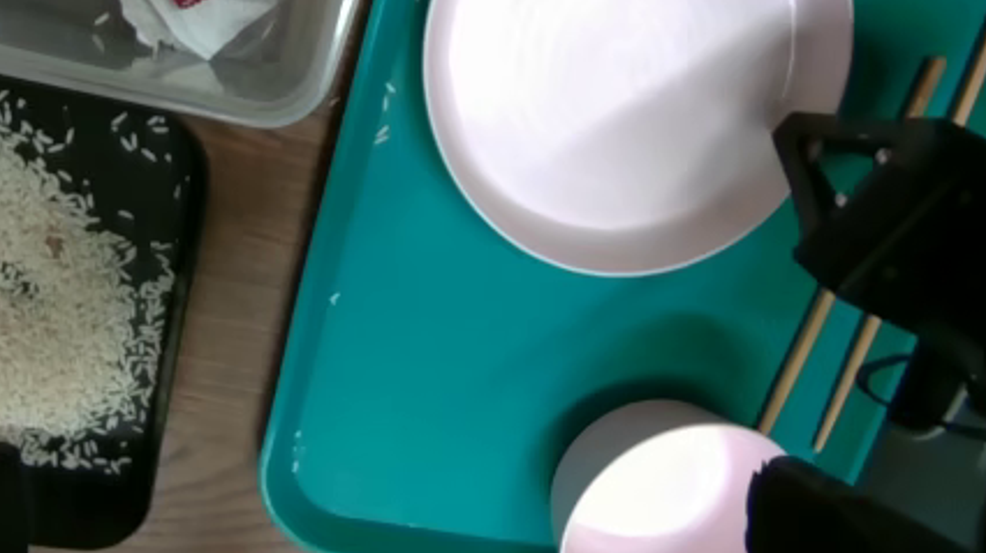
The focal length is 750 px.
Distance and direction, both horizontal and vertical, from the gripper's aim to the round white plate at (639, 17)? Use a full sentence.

Aiming the tool tip at the round white plate without moving forward requires 10.7 cm right and 0.9 cm up.

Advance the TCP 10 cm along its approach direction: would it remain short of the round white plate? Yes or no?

yes

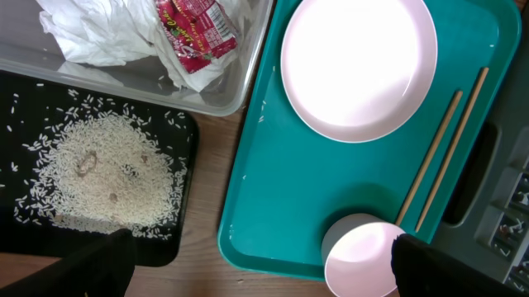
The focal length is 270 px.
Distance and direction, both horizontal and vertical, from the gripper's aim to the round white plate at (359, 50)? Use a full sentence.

Aiming the tool tip at the round white plate at (359, 50) without moving forward requires 11.2 cm right and 3.8 cm up.

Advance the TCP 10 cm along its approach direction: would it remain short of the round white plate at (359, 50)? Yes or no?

yes

